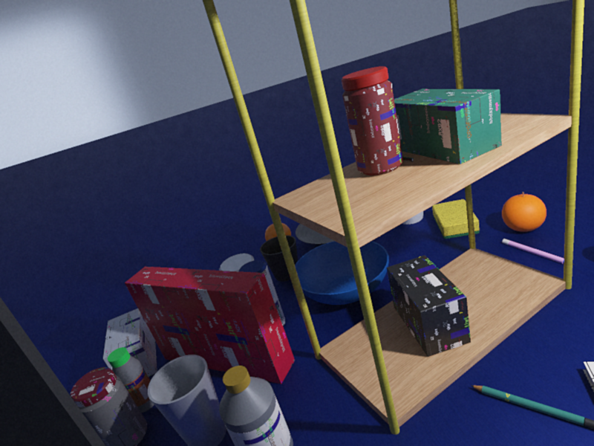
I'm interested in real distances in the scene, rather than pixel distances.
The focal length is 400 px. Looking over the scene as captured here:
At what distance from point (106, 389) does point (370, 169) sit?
465mm

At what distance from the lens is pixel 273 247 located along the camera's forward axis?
91.2 cm

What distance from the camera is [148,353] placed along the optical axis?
711mm

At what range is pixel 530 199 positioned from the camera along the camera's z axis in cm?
78.3

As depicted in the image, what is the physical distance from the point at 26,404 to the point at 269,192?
0.340m

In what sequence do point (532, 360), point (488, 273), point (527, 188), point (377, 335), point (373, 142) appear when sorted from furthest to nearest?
point (527, 188)
point (488, 273)
point (532, 360)
point (373, 142)
point (377, 335)

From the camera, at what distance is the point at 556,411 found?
465 millimetres

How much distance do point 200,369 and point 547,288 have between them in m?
0.557

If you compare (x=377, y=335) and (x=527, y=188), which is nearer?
(x=377, y=335)

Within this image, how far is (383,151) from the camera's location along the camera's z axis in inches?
19.55

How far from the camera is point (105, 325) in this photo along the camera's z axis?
91.1cm

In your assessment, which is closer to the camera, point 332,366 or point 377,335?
point 377,335

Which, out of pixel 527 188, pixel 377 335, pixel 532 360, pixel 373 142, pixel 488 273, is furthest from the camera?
pixel 527 188

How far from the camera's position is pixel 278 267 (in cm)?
85.8

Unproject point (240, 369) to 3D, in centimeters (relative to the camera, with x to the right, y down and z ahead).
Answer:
(-6.8, 17.6, 47.7)

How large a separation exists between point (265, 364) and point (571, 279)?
19.93 inches

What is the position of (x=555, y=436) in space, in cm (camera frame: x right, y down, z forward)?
(29.3, 24.2, 45.0)

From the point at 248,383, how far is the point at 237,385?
16mm

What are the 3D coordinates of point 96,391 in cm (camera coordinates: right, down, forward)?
(-27.0, 22.7, 53.5)

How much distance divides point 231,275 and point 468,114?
1.281ft

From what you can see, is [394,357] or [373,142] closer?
[373,142]

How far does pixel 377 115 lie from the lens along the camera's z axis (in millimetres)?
478

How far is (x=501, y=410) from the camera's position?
493 millimetres
